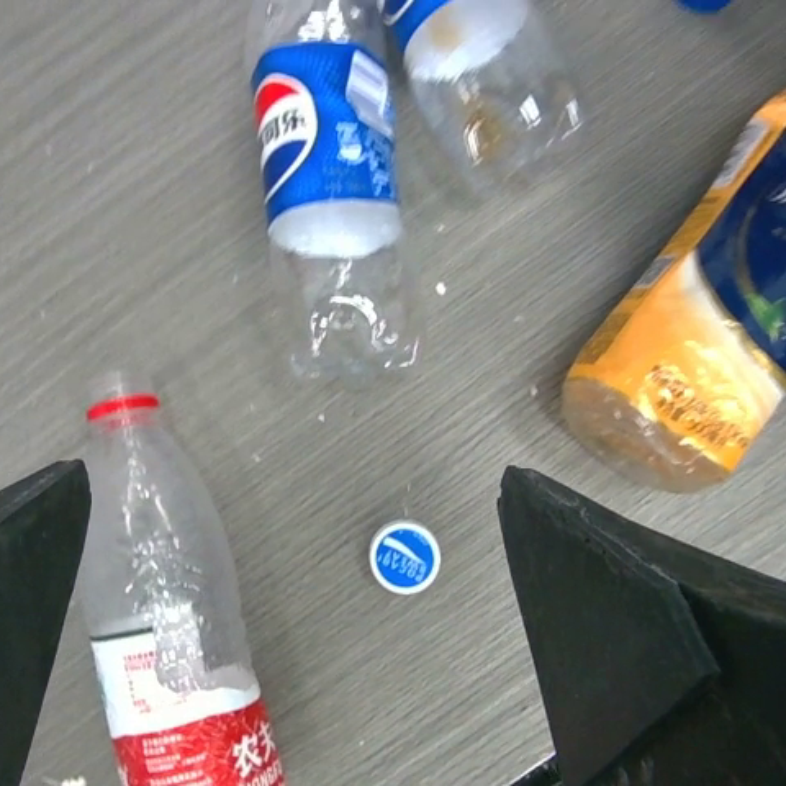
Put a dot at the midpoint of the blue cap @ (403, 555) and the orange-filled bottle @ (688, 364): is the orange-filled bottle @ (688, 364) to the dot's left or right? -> right
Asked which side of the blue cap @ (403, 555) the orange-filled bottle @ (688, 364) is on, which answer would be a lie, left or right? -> left
